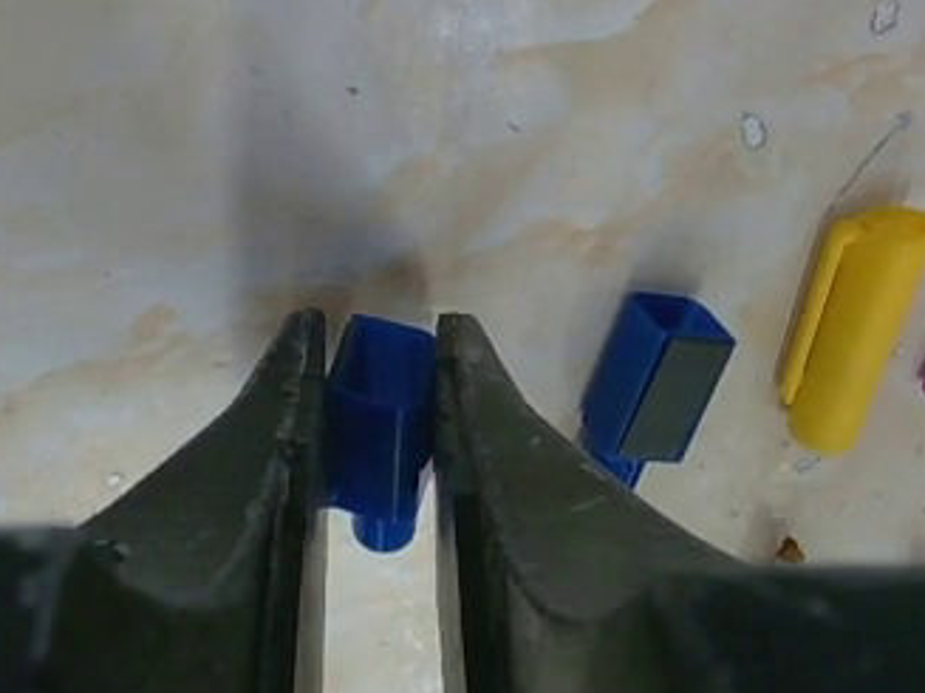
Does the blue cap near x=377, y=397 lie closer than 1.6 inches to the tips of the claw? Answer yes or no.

yes

